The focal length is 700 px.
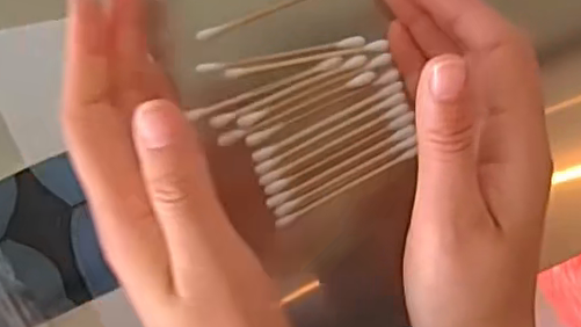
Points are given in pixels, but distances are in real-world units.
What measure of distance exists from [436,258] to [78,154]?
0.404ft

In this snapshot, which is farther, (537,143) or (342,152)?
(342,152)

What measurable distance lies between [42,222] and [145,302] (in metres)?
0.095

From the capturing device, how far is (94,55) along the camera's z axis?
247 millimetres

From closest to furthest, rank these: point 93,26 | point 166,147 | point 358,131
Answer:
1. point 166,147
2. point 93,26
3. point 358,131

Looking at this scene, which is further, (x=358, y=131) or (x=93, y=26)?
(x=358, y=131)

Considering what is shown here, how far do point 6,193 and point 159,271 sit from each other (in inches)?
4.34

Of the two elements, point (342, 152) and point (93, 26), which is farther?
point (342, 152)

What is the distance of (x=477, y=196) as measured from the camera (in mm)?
228

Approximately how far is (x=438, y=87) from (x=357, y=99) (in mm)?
79

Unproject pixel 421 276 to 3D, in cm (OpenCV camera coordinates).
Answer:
(4.5, 3.8, 23.8)

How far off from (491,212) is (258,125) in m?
0.109

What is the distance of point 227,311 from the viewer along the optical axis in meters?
0.224

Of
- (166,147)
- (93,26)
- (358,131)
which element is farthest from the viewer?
(358,131)

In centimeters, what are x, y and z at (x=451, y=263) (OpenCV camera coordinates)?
(5.3, 3.2, 22.9)

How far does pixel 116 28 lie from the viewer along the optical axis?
255 millimetres

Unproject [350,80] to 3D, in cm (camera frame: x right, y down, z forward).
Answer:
(2.6, -3.5, 29.6)

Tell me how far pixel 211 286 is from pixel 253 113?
9.6 centimetres

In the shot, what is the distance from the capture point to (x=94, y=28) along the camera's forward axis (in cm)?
24.9

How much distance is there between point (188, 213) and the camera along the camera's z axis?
0.217 m

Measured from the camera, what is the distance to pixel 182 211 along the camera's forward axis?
216 millimetres

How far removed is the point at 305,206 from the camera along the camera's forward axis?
30.5 centimetres

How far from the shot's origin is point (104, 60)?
0.249 meters
